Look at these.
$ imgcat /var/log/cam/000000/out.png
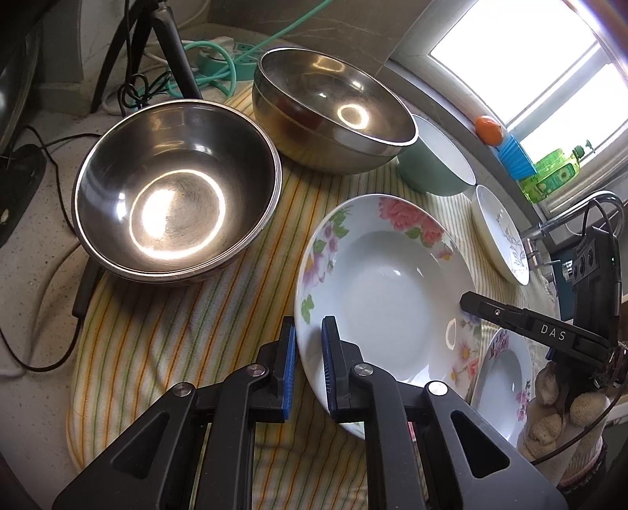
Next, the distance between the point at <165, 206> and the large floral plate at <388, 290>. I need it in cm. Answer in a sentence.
distance from the point at <165, 206> to the large floral plate at <388, 290> is roughly 16.8 cm
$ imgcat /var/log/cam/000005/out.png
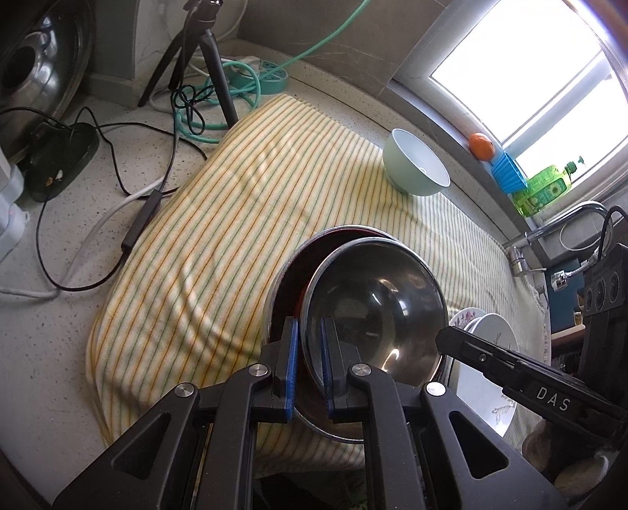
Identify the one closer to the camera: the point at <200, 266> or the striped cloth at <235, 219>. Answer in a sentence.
From the camera's viewpoint, the closer of the point at <200, 266> and the striped cloth at <235, 219> is the point at <200, 266>.
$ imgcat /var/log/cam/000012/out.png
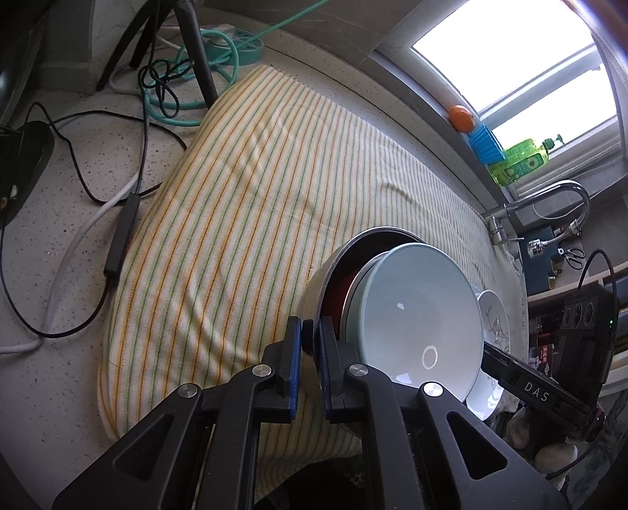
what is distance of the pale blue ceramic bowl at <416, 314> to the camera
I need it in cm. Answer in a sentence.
From the lens, the pale blue ceramic bowl at <416, 314> is about 14.0 cm away.
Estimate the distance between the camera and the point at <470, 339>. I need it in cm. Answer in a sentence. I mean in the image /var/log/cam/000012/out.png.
Along the camera's viewing axis, the point at <470, 339> is 13.8 cm out.
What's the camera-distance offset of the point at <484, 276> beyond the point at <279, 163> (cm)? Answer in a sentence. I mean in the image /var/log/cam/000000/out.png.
The distance from the camera to the point at <484, 276> exceeds that to the point at <279, 163> by 13.6 cm.
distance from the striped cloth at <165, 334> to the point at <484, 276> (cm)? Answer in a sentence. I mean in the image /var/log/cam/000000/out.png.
The vector from the striped cloth at <165, 334> to the point at <484, 276> has a length of 33.9 cm.
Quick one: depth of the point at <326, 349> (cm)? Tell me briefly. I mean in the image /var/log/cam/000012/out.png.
The depth at the point at <326, 349> is 9.0 cm.
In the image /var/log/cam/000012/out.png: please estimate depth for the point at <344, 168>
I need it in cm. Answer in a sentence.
The picture puts the point at <344, 168> at a depth of 25.3 cm.
